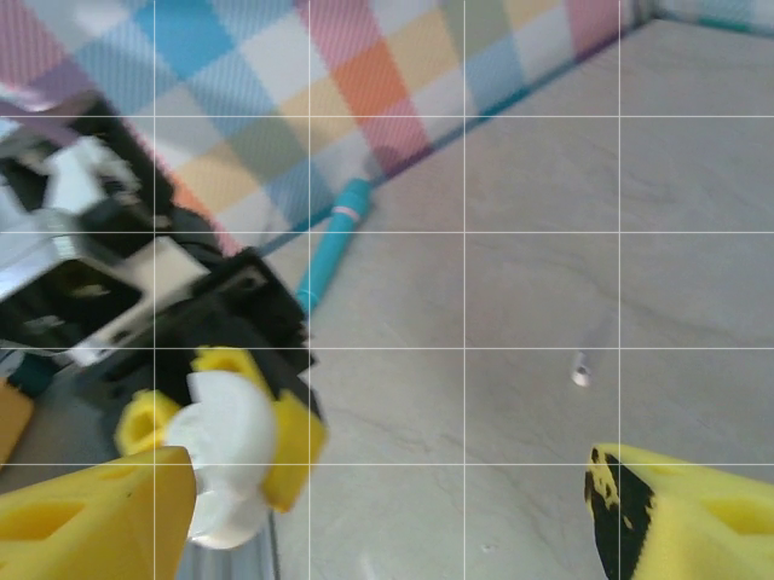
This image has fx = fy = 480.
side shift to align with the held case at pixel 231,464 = Left 4.4cm
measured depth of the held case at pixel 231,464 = 13.3cm
